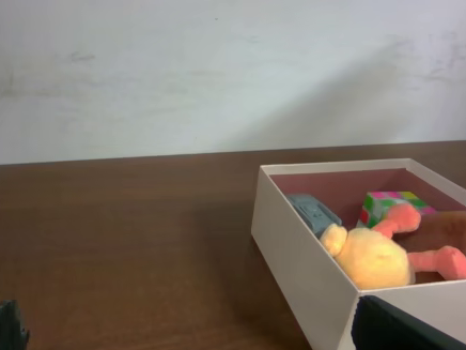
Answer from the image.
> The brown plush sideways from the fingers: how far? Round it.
right 23 centimetres
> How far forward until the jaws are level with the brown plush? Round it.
roughly 19 centimetres
